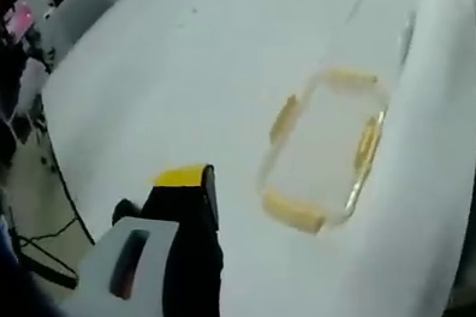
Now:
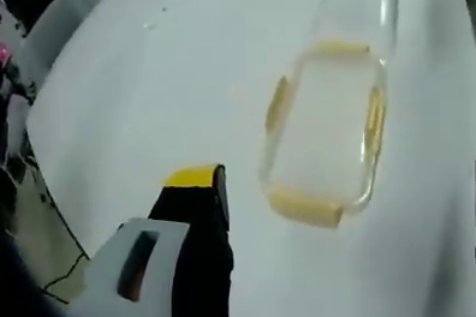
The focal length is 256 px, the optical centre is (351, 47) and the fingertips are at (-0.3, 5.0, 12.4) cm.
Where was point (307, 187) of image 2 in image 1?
[296, 195]
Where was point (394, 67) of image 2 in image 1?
[397, 100]
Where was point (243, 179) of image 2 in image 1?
[242, 179]
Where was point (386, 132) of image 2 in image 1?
[378, 157]
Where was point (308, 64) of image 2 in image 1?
[319, 85]
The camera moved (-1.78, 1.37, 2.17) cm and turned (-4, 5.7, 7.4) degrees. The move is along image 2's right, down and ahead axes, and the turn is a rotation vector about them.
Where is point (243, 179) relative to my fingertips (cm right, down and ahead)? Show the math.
Match in image 1: (242, 179)
Lens distortion: too large to triangulate
Estimated depth ≈ 21.6 cm
Right of the camera ≈ -10.9 cm
Down from the camera ≈ 13.3 cm
From the fingertips = (right, down, depth) − fingertips = (-10.9, 13.3, 21.6) − (-0.3, 5.0, 12.4) = (-10.6, 8.3, 9.2) cm
Would closing now pinch that exact spot? no
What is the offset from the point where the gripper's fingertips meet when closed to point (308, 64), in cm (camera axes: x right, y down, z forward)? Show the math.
Match in image 1: (319, 85)
Lens distortion: too large to triangulate
Estimated depth ≈ 30.9 cm
Right of the camera = (x − centre x) × depth / focal length = (308 − 351) × 30.9 / 256 = -5.2 cm
Down from the camera = (y − centre y) × depth / focal length = (64 − 47) × 30.9 / 256 = 2.1 cm
From the fingertips = (right, down, depth) − fingertips = (-5.2, 2.1, 30.9) − (-0.3, 5.0, 12.4) = (-4.9, -2.9, 18.5) cm
Would closing now pinch that exact spot? no
